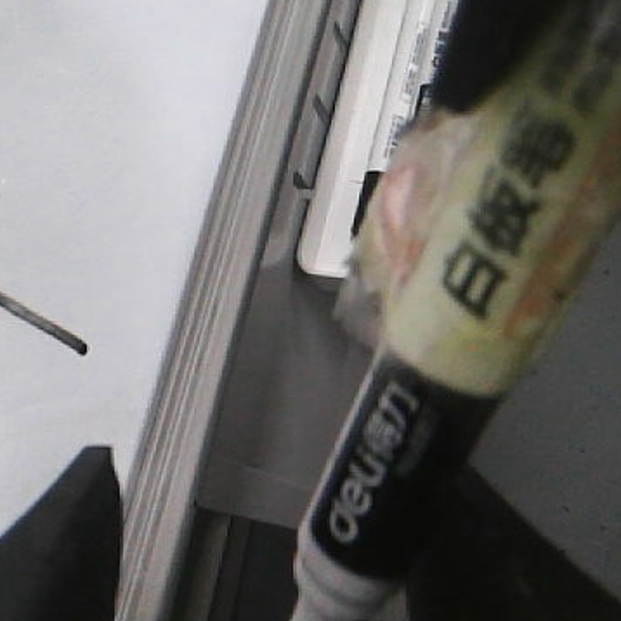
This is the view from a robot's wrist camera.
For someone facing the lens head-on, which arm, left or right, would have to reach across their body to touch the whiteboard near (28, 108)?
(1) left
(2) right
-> (1) left
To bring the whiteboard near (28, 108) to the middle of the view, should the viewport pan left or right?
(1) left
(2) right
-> (1) left
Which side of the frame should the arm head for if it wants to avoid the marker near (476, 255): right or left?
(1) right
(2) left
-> (2) left
